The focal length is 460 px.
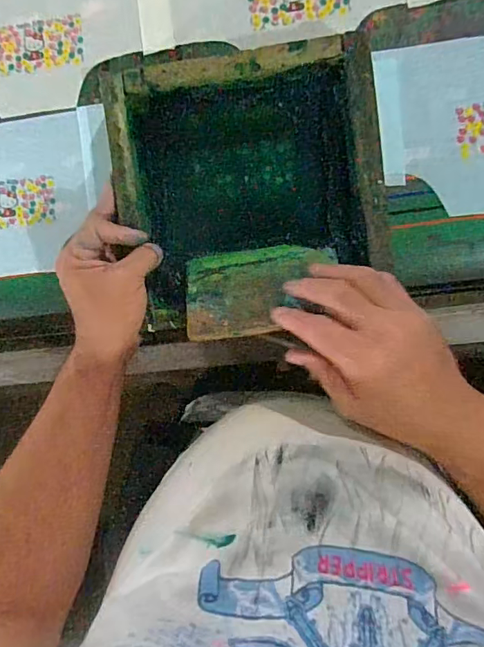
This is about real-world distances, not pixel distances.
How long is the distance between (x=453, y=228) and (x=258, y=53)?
251 mm

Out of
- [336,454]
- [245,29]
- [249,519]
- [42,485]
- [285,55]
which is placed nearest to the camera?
[249,519]

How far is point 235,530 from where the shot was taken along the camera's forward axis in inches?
12.10

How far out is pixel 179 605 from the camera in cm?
27.4

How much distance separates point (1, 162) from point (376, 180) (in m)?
0.398

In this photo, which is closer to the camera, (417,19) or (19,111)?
(417,19)

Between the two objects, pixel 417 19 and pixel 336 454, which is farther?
pixel 417 19

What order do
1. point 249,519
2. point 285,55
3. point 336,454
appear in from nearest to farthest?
1. point 249,519
2. point 336,454
3. point 285,55

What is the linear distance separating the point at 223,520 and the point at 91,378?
17.2 centimetres

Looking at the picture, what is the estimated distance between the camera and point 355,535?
293 mm

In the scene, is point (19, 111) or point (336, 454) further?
point (19, 111)

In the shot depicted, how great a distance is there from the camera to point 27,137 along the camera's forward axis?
48.9cm

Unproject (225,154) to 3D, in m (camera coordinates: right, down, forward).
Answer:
(-0.017, -0.167, 0.450)

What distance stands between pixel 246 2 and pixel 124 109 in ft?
0.553

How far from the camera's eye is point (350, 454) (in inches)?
13.53

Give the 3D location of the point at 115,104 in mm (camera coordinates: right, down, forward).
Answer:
(-123, -211, 433)

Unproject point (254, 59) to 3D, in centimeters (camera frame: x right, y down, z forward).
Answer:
(1.1, -24.3, 41.5)

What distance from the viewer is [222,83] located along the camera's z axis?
16.68 inches

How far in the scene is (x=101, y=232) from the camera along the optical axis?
41.6 centimetres

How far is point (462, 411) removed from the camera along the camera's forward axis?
0.352 m

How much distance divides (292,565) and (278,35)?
0.464 m

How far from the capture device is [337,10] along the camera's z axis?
447 mm

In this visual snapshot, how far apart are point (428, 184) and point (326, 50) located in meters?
0.159
